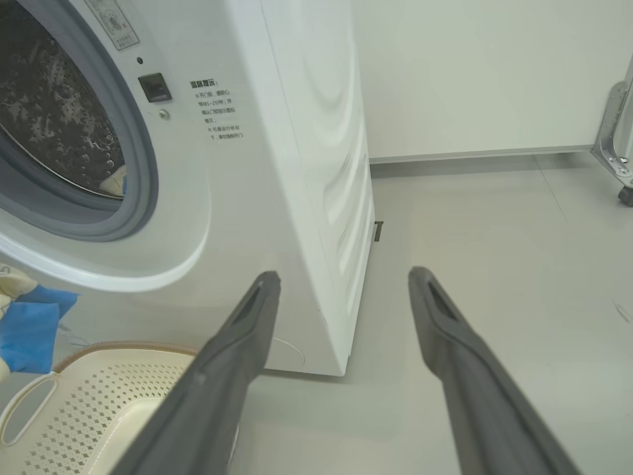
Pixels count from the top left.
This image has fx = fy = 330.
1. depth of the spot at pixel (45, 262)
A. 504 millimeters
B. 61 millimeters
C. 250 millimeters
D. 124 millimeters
A. 504 millimeters
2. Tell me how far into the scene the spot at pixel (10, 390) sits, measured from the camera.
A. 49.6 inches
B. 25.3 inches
B. 25.3 inches
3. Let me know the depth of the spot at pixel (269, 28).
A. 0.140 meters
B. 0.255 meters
B. 0.255 meters
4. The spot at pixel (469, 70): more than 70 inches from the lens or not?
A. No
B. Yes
A. No
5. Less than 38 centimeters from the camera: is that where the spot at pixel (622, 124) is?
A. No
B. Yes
A. No
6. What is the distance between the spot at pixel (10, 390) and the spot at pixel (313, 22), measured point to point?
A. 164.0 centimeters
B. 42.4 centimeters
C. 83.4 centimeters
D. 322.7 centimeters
C. 83.4 centimeters
